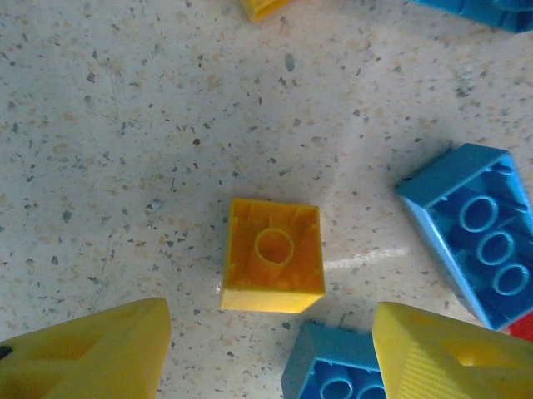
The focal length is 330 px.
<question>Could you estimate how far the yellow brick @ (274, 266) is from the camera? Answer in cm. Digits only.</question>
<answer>10.5</answer>
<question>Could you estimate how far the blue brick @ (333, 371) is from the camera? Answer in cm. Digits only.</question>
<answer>12.4</answer>
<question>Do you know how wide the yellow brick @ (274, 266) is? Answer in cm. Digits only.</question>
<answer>3.1</answer>
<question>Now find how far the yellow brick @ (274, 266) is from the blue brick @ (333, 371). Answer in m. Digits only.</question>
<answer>0.054</answer>
